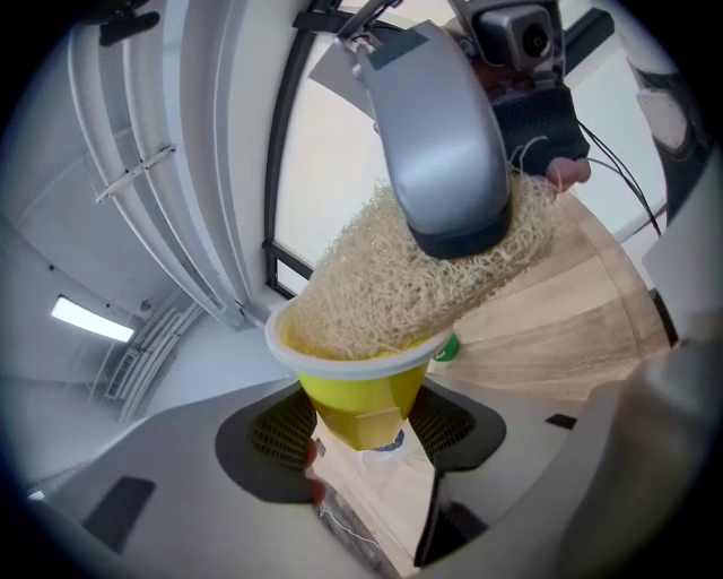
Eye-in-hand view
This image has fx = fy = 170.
* **further back: pixel column 251, row 234 or the yellow cup located at column 359, row 396:** pixel column 251, row 234
* **depth of pixel column 292, row 242:** 148.5 cm
* **which farther pixel column 226, row 242 vs pixel column 319, row 438:** pixel column 226, row 242
* **straight-line distance the yellow cup located at column 359, row 396 to pixel column 394, row 416:** 2.9 cm
* **direct distance pixel column 251, row 234–pixel column 349, row 442:** 157.7 cm
* **distance from pixel column 292, row 242 to pixel column 226, row 242:** 61.5 cm
* **measured distance pixel column 319, row 438 to pixel column 421, row 435:** 61.7 cm
* **pixel column 421, row 435 distance to camera:** 7.1 cm
